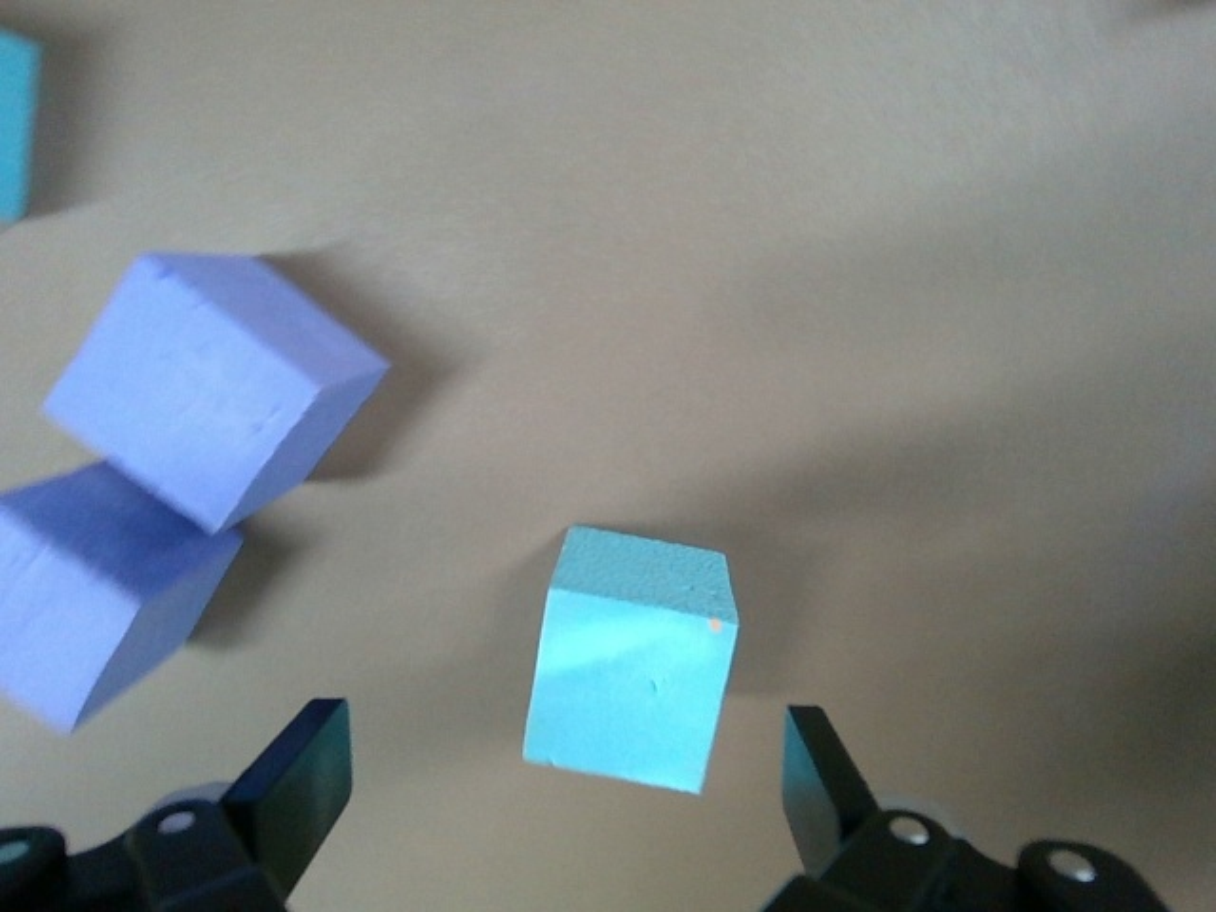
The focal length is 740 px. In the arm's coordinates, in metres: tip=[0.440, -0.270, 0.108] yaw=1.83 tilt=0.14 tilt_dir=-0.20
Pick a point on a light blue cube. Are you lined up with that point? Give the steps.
Light blue cube: at (629, 662)
Where the gripper would land: (591, 628)
Offset right in the image ≈ 0.011 m
Offset up in the image ≈ -0.011 m
Image right, in the arm's axes = (cos(yaw), sin(yaw)) = (cos(1.83), sin(1.83)) = (-0.256, 0.967)
Image up, in the arm's axes = (-sin(yaw), cos(yaw)) = (-0.967, -0.256)
Move = offset right × image right + offset up × image up = 0.011 × (-0.256, 0.967) + (-0.011) × (-0.967, -0.256) = (0.008, 0.013) m
New position = tip + move = (0.440, -0.270) + (0.008, 0.013) = (0.448, -0.257) m
Length of the move = √(0.008² + 0.013²) = 0.015 m
Lined up (within 0.02 m)? 0.015 < 0.02, so yes
